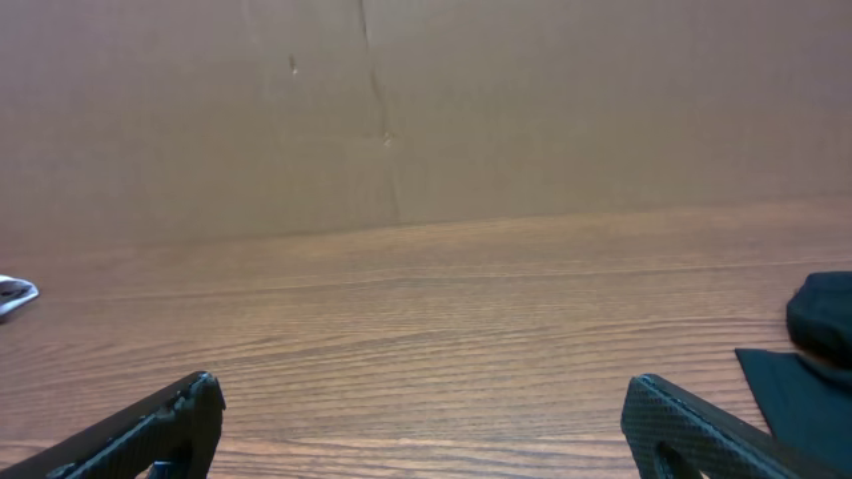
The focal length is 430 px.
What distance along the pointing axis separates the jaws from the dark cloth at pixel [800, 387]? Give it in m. 0.158 metres
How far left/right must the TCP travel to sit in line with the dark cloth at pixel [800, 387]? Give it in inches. right by 10.3 inches
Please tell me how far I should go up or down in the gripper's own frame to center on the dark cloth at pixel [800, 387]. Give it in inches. down by 5.8 inches
